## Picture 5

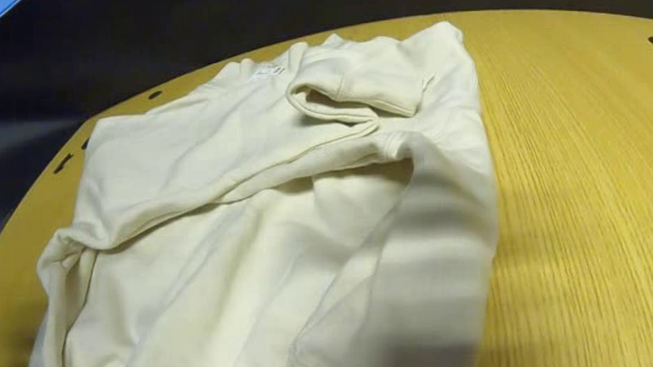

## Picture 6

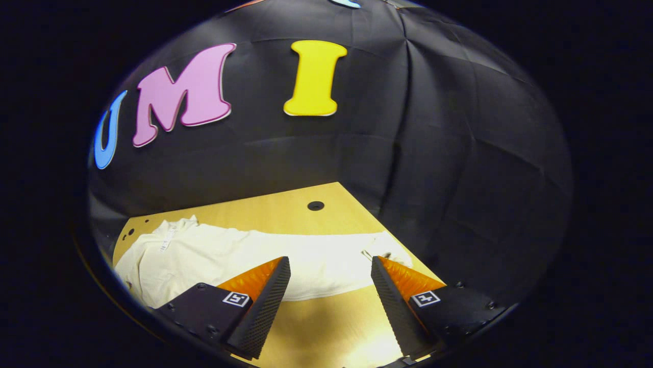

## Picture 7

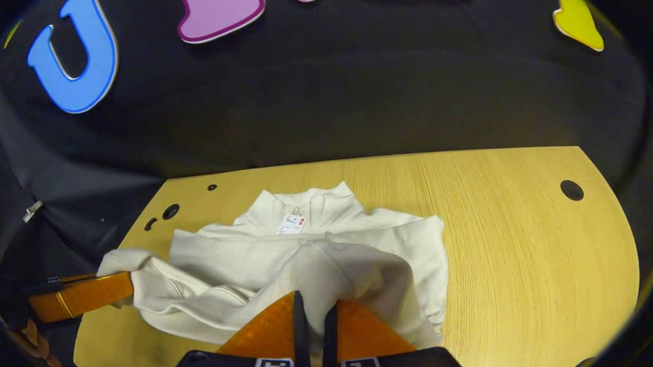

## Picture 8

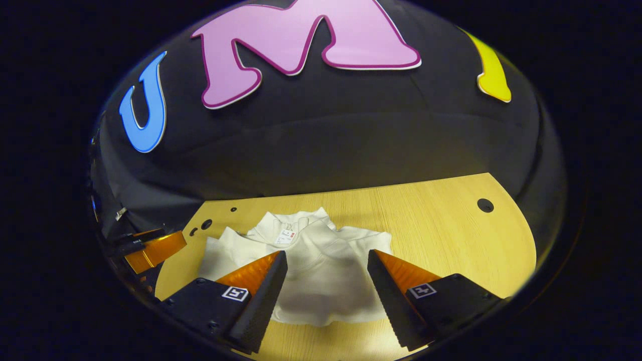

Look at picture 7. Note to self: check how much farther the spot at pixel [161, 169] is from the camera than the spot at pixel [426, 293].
0.253 meters
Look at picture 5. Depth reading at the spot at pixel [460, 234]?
0.154 meters
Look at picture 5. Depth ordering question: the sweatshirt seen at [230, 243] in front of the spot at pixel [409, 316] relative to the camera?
no
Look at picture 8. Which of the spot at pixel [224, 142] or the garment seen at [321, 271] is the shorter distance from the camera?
the garment seen at [321, 271]
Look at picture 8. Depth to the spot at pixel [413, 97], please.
0.204 meters
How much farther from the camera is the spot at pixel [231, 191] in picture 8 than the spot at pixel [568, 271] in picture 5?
0.282 meters
